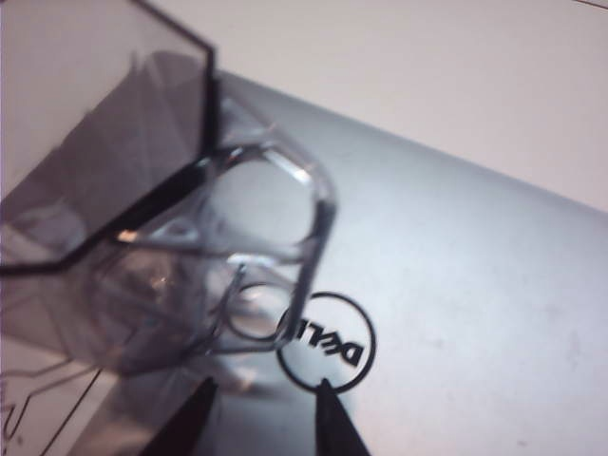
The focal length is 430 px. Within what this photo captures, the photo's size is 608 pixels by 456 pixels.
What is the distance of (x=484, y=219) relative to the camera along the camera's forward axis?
0.661ft

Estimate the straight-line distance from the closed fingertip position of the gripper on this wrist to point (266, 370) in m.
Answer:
0.07

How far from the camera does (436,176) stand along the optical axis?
213 millimetres

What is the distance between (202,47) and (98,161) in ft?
0.37

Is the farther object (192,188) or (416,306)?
(192,188)

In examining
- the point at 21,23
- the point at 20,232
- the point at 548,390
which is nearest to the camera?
the point at 548,390

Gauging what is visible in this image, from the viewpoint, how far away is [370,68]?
282 mm

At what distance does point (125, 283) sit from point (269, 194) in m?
0.07

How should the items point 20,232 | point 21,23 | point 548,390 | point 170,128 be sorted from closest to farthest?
point 548,390 < point 20,232 < point 170,128 < point 21,23

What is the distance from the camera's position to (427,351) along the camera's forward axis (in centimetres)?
17.0

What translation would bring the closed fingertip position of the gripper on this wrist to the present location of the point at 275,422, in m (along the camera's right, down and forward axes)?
(-0.003, 0.033, 0.060)

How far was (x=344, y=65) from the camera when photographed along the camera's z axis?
0.929 ft

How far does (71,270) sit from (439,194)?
0.17 m

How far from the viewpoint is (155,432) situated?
15.3 cm

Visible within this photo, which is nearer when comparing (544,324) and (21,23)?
(544,324)

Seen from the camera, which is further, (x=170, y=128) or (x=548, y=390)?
(x=170, y=128)

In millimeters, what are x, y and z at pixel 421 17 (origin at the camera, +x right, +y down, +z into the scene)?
(80, -150, 311)

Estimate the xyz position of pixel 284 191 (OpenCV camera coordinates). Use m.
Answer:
(-0.012, -0.017, 0.206)

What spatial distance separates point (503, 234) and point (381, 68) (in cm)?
14.2

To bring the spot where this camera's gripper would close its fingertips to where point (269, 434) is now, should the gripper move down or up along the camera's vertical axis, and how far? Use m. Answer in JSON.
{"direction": "down", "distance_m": 0.037}

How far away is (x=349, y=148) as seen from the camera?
220mm

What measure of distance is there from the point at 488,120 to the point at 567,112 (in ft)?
0.17

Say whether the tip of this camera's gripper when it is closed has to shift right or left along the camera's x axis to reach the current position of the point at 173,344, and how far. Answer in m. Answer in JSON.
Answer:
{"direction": "left", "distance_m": 0.044}

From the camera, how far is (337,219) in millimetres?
199

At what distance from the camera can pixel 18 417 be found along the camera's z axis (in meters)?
0.15

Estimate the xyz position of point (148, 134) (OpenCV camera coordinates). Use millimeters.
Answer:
(-84, -48, 227)

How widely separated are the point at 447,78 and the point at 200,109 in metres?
0.16
